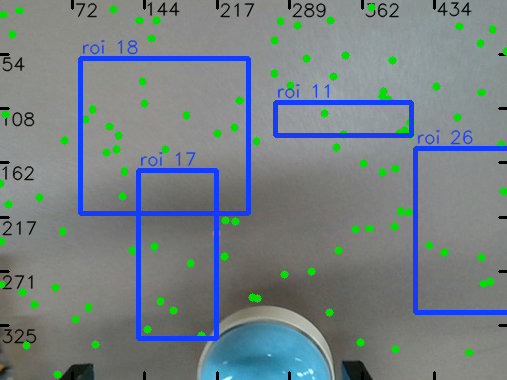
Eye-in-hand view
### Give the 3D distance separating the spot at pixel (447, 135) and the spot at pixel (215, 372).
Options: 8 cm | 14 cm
14 cm

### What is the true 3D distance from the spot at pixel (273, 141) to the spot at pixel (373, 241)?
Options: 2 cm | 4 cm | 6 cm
6 cm

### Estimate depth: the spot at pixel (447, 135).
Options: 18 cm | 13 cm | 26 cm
18 cm

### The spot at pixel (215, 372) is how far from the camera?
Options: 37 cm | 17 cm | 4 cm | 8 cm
17 cm

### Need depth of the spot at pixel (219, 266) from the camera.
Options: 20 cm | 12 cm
20 cm

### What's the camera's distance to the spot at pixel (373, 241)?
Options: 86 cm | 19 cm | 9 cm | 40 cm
19 cm

